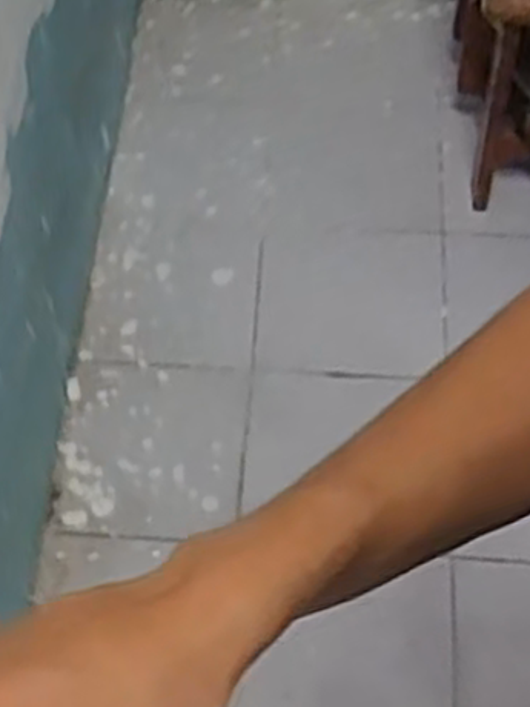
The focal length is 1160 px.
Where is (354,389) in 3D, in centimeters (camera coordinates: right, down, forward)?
(12.6, 5.3, 167.2)

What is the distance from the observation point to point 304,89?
213.2 cm

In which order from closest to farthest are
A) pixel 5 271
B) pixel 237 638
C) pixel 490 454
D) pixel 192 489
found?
pixel 237 638
pixel 490 454
pixel 5 271
pixel 192 489

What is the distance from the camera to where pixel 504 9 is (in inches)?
65.70

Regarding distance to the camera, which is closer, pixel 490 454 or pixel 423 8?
pixel 490 454

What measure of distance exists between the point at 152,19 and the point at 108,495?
105.1 centimetres

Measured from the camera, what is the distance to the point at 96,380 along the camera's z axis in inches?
67.93

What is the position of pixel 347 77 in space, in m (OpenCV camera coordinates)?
(0.149, -0.500, 2.169)

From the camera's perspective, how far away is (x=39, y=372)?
5.199ft

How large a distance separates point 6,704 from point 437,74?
196.0 centimetres

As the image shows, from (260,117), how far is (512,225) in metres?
0.483

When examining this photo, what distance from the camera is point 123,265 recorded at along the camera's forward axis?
1.852 metres

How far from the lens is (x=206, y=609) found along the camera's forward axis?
34.7 centimetres

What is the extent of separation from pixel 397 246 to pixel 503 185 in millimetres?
194

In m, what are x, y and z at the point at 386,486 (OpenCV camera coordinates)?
(0.040, 0.044, 0.387)

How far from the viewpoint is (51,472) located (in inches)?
64.19

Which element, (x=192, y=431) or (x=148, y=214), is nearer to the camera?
(x=192, y=431)

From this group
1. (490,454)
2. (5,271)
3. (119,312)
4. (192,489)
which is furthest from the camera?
(119,312)

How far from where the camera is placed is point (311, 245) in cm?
192.4

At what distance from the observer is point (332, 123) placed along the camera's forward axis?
2.082m

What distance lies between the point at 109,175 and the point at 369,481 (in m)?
1.628

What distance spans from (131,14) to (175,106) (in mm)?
286

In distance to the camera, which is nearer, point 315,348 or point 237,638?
point 237,638
